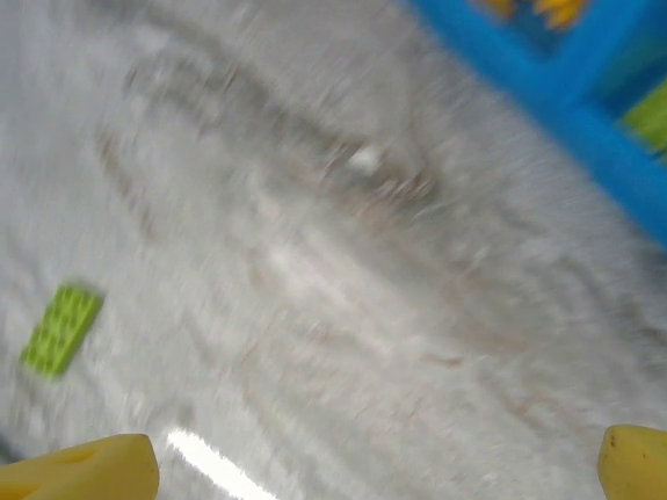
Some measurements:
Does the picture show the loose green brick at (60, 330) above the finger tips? Yes
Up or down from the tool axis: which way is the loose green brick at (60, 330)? Down
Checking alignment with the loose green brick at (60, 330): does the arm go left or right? Left
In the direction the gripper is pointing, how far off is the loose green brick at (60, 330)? 20.4 centimeters
